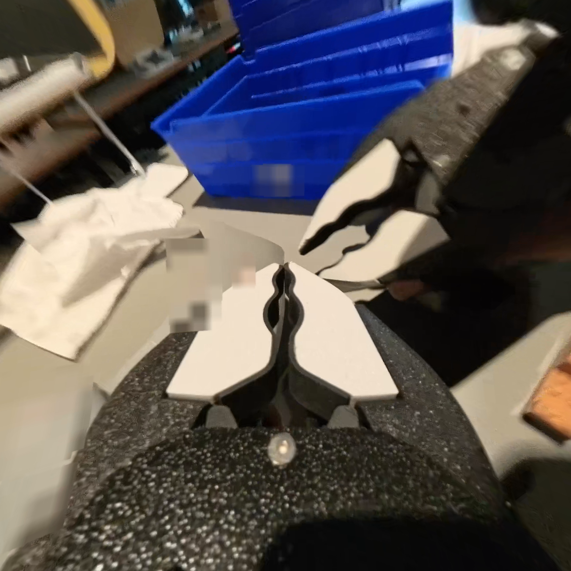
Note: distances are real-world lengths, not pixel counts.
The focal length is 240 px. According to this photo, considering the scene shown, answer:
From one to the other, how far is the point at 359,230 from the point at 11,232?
2.076 m

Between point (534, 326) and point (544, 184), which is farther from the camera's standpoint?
point (534, 326)

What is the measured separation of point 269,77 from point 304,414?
454 mm

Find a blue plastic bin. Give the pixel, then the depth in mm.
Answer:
(293, 123), 209 mm

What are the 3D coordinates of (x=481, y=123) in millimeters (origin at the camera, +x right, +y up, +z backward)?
(86, 70, -104)

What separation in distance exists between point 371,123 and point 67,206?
0.389m

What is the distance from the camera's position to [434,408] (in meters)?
0.060

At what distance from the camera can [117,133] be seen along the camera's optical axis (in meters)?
1.414

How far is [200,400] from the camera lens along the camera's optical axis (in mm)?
62

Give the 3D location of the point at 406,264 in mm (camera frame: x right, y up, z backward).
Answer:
(65, 11, -128)

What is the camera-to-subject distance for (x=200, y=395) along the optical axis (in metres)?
0.063

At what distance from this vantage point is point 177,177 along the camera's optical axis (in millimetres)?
413

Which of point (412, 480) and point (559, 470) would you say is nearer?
point (412, 480)

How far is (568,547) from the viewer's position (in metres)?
0.101

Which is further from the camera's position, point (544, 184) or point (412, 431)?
point (544, 184)

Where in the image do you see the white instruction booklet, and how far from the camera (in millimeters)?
(80, 268), 256 millimeters

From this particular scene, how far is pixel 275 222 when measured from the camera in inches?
10.96

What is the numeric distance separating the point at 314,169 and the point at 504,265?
0.592 feet

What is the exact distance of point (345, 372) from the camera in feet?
0.226
